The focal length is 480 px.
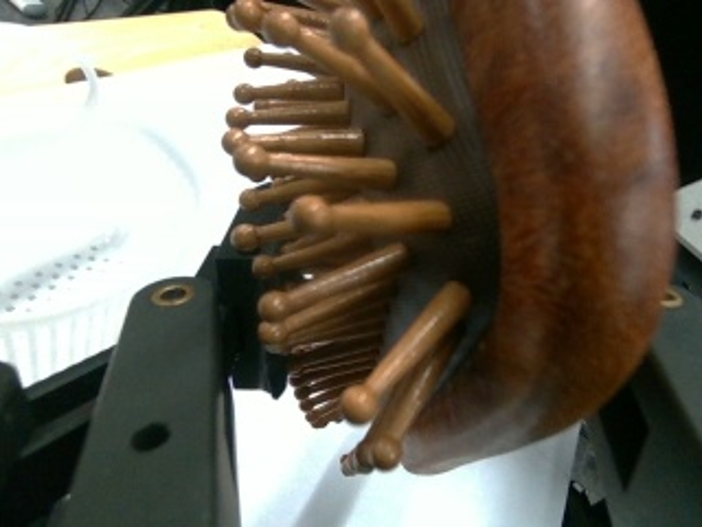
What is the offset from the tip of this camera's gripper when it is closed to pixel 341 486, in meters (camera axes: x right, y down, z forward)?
(-0.013, 0.136, 0.172)

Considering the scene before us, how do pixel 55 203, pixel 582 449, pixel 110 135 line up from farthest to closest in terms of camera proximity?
1. pixel 582 449
2. pixel 55 203
3. pixel 110 135

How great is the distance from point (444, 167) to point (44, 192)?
28.0cm

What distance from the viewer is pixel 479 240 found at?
2.69 inches

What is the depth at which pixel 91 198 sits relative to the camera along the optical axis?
0.293m

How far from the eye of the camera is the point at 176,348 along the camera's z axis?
0.071 meters

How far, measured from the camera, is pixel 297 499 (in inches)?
10.41

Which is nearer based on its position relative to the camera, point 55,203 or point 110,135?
point 110,135

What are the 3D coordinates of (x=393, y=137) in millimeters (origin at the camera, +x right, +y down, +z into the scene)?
(7, -22, 82)

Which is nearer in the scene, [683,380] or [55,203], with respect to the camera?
[683,380]

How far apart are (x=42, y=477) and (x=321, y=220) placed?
0.053 metres

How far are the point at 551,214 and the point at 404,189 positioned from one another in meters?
0.032

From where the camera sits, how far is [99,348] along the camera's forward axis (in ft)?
0.741

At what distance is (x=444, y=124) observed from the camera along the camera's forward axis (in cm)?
6.9

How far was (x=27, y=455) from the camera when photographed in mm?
64

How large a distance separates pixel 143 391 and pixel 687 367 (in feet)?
0.244

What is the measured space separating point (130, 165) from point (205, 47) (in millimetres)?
331

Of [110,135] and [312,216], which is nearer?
[312,216]

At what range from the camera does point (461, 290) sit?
0.236 ft

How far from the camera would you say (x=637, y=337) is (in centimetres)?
5.5

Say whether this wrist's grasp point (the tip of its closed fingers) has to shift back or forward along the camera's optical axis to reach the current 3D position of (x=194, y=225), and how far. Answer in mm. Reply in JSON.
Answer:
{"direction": "forward", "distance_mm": 133}

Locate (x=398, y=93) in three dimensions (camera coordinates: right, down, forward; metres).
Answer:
(0.007, -0.024, 0.068)

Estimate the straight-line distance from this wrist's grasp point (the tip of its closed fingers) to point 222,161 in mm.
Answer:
332

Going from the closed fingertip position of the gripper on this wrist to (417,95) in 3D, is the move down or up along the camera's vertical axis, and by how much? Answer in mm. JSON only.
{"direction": "up", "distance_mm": 20}

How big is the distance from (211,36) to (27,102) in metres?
0.268

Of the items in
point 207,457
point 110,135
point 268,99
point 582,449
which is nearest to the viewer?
point 207,457

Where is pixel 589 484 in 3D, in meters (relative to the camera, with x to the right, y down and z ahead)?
(0.189, 0.175, 0.371)
